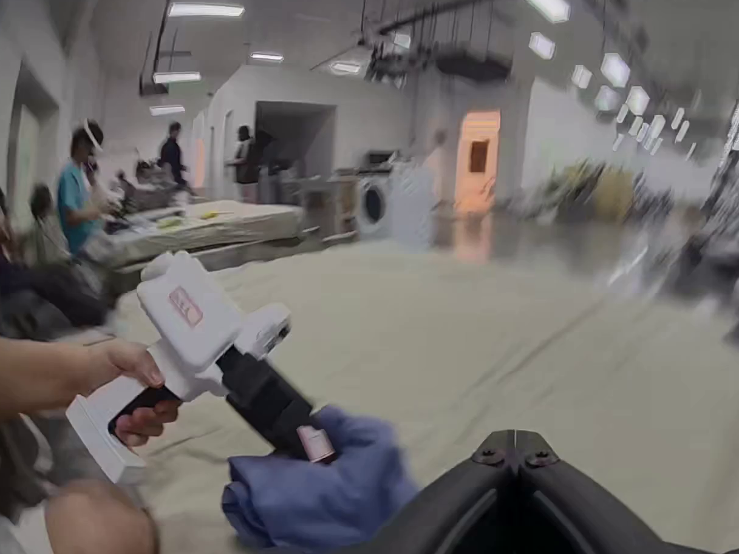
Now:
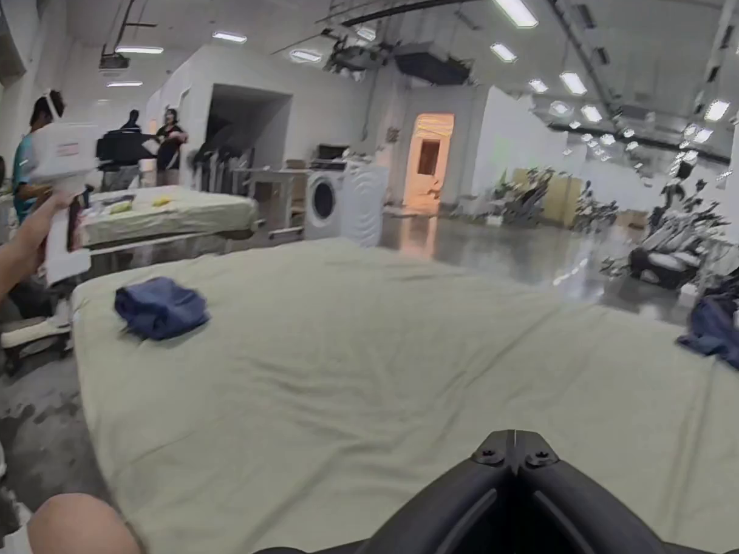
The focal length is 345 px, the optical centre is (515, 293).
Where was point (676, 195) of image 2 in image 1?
[729, 180]
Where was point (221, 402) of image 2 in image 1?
hidden
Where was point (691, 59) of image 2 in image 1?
[732, 34]
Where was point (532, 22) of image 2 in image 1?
[565, 13]
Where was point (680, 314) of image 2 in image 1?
[732, 308]
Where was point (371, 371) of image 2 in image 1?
[401, 369]
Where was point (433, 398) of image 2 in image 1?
[460, 396]
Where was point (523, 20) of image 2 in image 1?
[555, 11]
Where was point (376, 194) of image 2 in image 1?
[425, 196]
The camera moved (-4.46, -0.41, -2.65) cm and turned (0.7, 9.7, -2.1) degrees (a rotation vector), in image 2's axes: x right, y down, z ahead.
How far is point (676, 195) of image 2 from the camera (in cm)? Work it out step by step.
Match in image 1: (729, 180)
Lens distortion: too large to triangulate
Depth ≈ 372.1 cm
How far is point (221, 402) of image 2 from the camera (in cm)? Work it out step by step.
Match in image 1: hidden, so can't triangulate
Depth ≈ 34.4 cm
